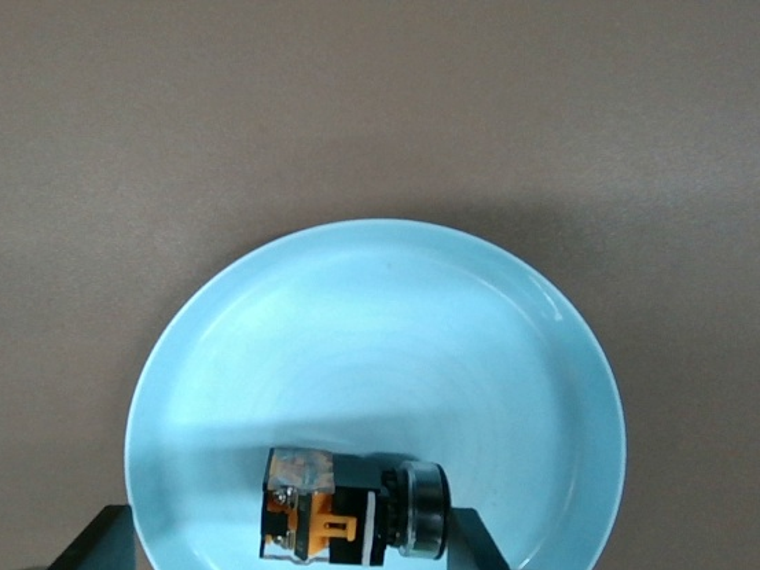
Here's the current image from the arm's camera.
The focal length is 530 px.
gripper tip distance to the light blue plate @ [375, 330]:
8 cm.
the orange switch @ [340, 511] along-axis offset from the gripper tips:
2 cm.
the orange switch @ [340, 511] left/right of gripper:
Right.
